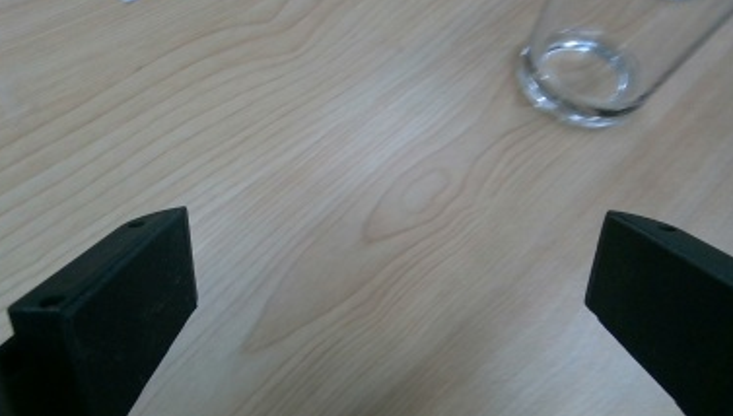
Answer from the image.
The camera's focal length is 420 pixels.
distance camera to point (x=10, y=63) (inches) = 7.4
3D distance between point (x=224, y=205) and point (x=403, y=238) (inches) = 2.8
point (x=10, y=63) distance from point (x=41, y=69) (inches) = 0.6
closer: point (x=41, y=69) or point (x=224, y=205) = point (x=224, y=205)
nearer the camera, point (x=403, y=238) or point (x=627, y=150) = point (x=403, y=238)
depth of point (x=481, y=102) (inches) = 7.6
